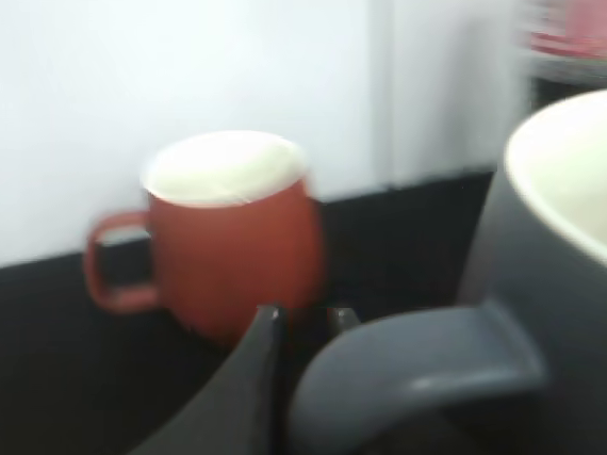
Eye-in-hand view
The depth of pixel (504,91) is 36 centimeters.
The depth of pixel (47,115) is 31 centimeters.
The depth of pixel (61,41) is 29 centimeters.
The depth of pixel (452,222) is 33 centimeters.
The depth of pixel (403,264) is 30 centimeters.
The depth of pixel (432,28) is 33 centimeters.
